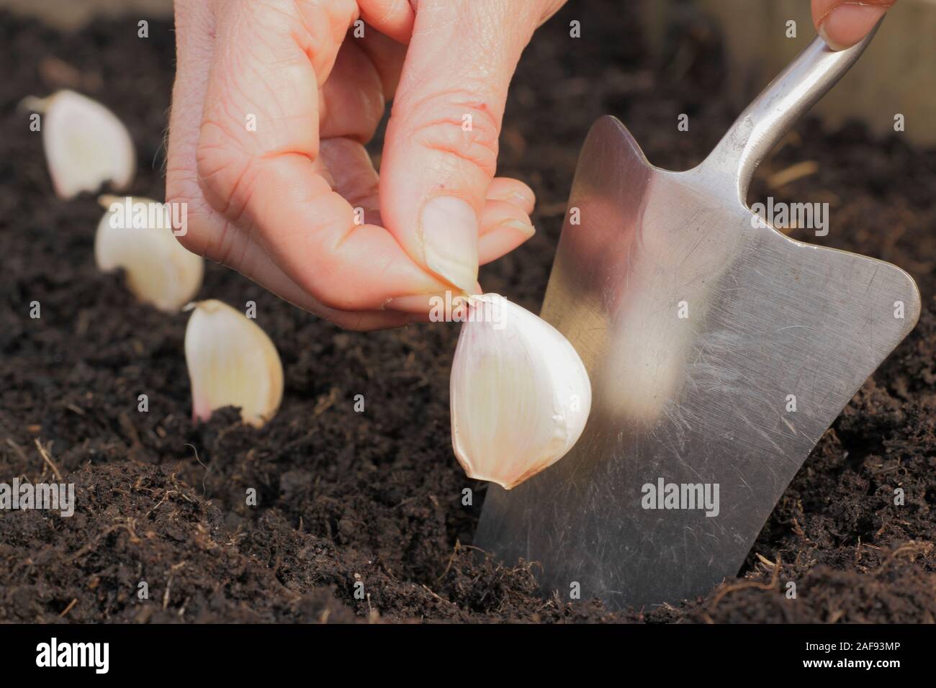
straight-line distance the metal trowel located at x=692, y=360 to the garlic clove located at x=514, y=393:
3 centimetres
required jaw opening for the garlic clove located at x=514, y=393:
3 centimetres
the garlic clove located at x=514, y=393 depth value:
28 centimetres
